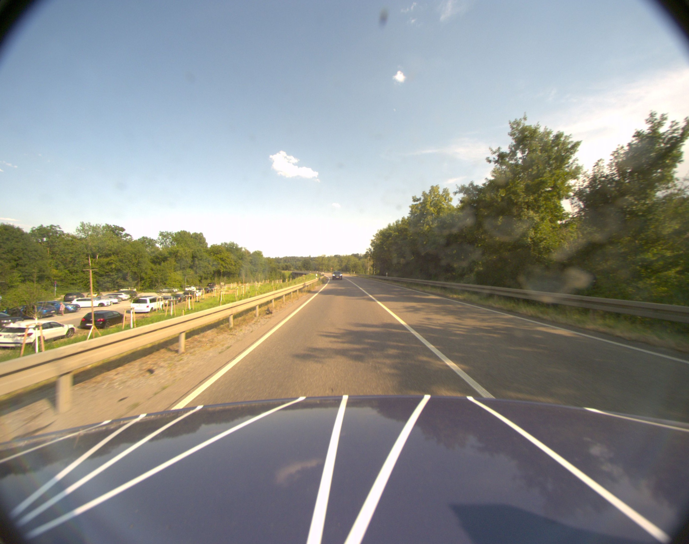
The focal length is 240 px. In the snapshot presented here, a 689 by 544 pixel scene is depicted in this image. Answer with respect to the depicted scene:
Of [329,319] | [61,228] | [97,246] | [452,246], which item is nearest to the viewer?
[329,319]

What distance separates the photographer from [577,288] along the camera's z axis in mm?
9527

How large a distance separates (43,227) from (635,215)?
8879 centimetres

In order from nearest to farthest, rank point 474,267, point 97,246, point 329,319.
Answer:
1. point 329,319
2. point 474,267
3. point 97,246

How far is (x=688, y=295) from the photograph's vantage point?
6819 millimetres

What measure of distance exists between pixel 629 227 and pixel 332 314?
11.0 m

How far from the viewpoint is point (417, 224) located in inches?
1046

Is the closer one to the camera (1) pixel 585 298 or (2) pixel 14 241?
(1) pixel 585 298

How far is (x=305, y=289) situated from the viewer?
71.8ft

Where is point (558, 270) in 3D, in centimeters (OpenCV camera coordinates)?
(945, -19, 1078)

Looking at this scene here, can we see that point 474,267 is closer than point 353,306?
No

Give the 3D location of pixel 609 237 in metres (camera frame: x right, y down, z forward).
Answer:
(9.52, -1.32, 8.72)

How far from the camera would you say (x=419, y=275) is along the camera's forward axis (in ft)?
89.6

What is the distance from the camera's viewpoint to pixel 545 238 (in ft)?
37.4

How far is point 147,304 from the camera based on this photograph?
2931cm

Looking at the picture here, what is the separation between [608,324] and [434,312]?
5.52 meters

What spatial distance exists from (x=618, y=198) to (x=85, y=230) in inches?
3577

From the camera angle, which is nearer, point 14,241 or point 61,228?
point 14,241

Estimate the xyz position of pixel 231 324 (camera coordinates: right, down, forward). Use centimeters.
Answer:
(-384, 169, 812)

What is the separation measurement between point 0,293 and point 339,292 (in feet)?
134

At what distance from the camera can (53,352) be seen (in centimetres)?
1313

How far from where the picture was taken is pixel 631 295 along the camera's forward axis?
7972mm

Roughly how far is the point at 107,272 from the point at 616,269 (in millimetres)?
85883
